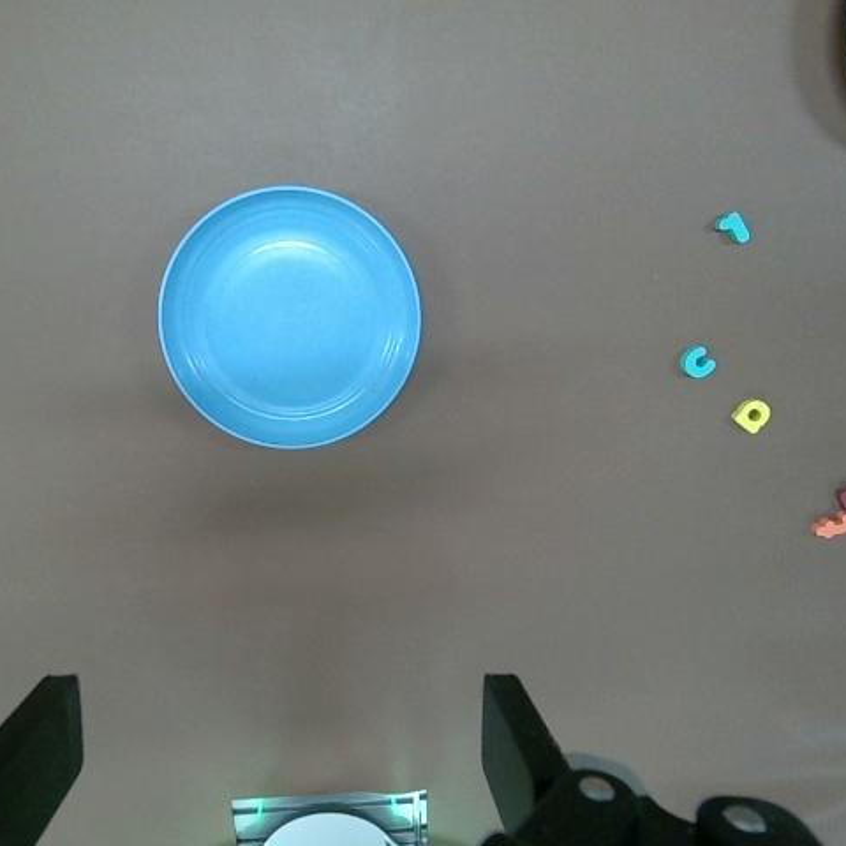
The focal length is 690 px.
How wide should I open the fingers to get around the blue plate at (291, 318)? Approx. 19.6 cm
